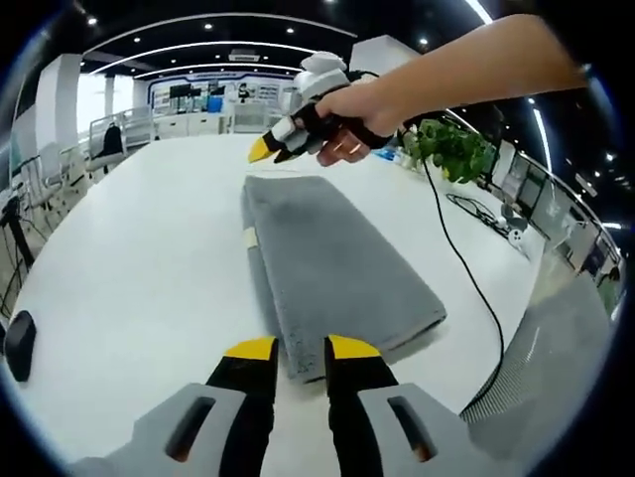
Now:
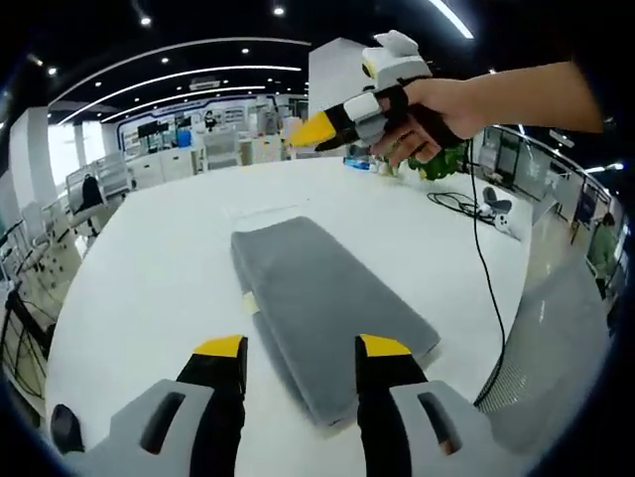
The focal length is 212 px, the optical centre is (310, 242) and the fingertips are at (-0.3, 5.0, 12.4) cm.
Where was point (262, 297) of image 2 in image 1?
[263, 233]
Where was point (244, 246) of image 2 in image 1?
[256, 189]
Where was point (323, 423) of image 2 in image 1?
[301, 379]
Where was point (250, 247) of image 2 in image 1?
[261, 191]
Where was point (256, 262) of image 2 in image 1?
[264, 203]
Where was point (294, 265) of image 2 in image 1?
[302, 212]
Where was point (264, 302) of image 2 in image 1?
[264, 238]
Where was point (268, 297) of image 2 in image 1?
[269, 235]
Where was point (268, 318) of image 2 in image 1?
[264, 253]
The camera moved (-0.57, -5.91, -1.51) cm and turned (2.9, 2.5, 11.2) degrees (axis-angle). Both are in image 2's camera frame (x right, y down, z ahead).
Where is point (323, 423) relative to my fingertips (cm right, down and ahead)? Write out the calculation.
Match in image 1: (301, 379)
Lens distortion: too large to triangulate
Depth: about 13.4 cm
Right of the camera: about 1.2 cm
Down from the camera: about 15.9 cm
From the fingertips = (right, down, depth) - fingertips = (1.2, 15.9, 13.4) - (-0.3, 5.0, 12.4) = (1.5, 10.9, 1.0) cm
Would the fingertips close on that exact spot? no
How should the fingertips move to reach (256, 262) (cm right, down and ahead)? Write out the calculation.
Match in image 1: (264, 203)
Lens distortion: small
Without the rotation = (264, 203) rotated by (-2.9, -2.5, -11.2) degrees = (249, 224)
Disparity in y = 224 - 262 = -38 px
Pixels from centre = 224 - 242 = -18 px
Depth = (focal length * move down - pixels from centre * move ahead) / disparity = (212 * (-5.91) - (-18) * (-1.51)) / (-38) = (-1252.92 - 27.18) / (-38) = -1280.1 / (-38) = 33.7 cm
Right of the camera: about -8.8 cm
Down from the camera: about 3.3 cm
From the fingertips = (right, down, depth) - fingertips = (-8.8, 3.3, 33.7) - (-0.3, 5.0, 12.4) = (-8.5, -1.7, 21.3) cm
Would the fingertips close on that exact spot? no
